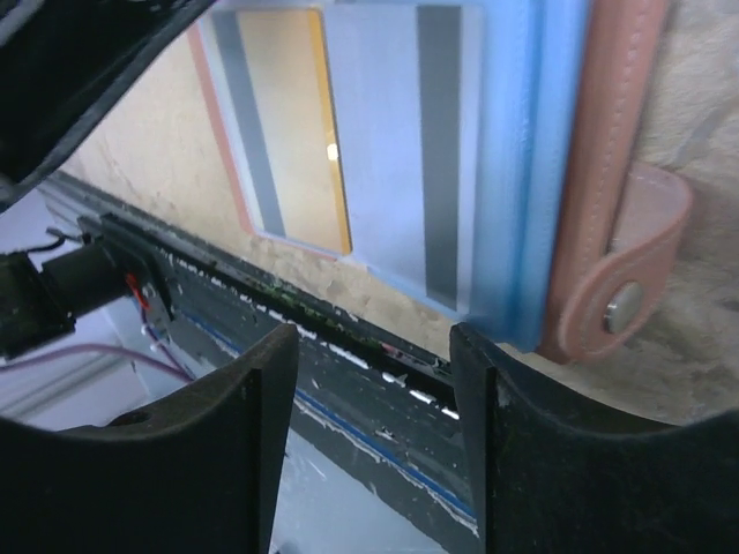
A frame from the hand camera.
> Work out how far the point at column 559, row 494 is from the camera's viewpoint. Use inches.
2.5 inches
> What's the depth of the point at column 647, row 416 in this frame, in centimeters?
12.9 centimeters
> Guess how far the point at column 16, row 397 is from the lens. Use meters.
0.693 meters
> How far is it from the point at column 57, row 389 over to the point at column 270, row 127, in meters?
0.776 meters
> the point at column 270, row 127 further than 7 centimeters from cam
yep
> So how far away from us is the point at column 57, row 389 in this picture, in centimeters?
73.4 centimeters
